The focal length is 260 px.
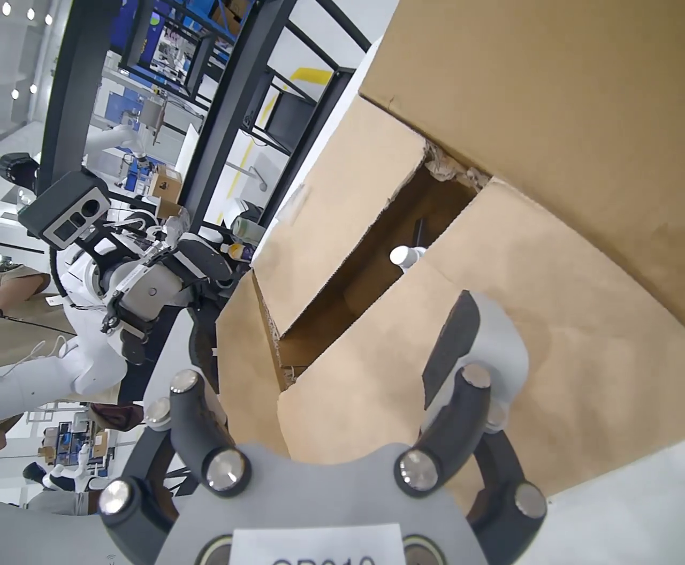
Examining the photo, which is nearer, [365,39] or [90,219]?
[90,219]

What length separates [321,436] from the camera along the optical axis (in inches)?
7.17

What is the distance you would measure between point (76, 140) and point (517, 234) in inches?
36.78

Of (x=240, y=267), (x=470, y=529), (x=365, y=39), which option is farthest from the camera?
(x=240, y=267)

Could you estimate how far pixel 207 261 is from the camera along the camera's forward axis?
0.863ft

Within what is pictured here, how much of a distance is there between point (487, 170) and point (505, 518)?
140mm

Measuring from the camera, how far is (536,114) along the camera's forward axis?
0.109 meters

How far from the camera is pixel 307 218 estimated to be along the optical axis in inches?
10.18

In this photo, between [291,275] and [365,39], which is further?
[365,39]

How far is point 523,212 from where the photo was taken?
0.114 metres

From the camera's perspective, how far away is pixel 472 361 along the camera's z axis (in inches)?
2.95

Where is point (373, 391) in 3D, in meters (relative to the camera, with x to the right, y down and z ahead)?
(0.023, 0.068, 0.155)

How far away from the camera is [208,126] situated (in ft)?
2.508

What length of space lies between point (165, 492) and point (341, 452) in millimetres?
125

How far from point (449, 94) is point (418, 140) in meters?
0.031

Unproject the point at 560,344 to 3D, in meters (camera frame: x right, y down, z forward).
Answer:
(0.090, 0.026, 0.097)

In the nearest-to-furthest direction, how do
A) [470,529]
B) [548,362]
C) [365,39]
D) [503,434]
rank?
[470,529] < [503,434] < [548,362] < [365,39]

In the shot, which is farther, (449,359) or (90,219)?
(90,219)

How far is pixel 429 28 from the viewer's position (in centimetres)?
15.7

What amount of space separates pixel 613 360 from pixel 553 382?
0.072 ft

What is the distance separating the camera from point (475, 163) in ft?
0.446

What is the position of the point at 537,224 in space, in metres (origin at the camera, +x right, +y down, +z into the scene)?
(0.090, -0.024, 0.110)

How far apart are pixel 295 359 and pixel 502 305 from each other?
207 millimetres
